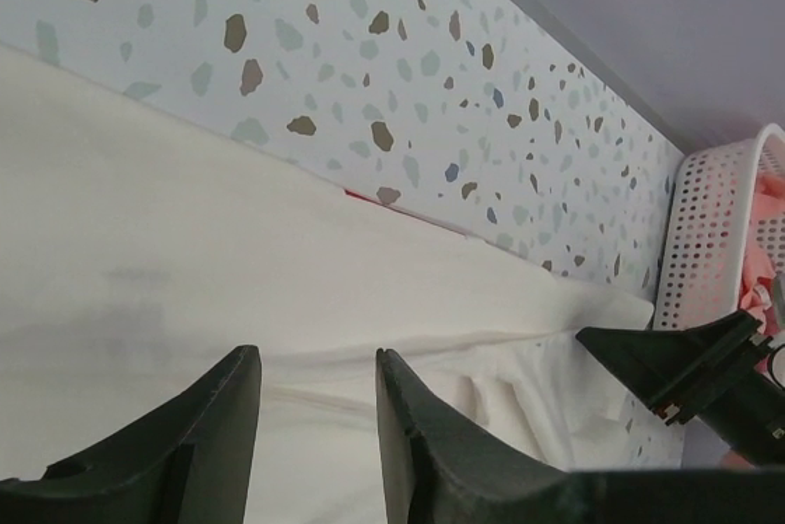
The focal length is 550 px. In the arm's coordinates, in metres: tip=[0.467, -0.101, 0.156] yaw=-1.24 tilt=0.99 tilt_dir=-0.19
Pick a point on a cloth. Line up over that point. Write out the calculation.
Cloth: pixel (90, 248)
Going straight down, the gripper lands at: (143, 309)
Offset right in the image ≈ -0.024 m
Offset up in the image ≈ 0.028 m
Image right, in the arm's axes = (cos(yaw), sin(yaw)) = (cos(-1.24), sin(-1.24)) = (0.325, -0.946)
Image up, in the arm's axes = (-sin(yaw), cos(yaw)) = (0.946, 0.325)
Move = offset right × image right + offset up × image up = -0.024 × (0.325, -0.946) + 0.028 × (0.946, 0.325) = (0.019, 0.032) m
Goal = tip + move = (0.467, -0.101) + (0.019, 0.032) = (0.486, -0.069) m
Length of the move = √(0.019² + 0.032²) = 0.037 m
Lined up before the move (within 0.02 m)? 0.037 ≥ 0.02, so no
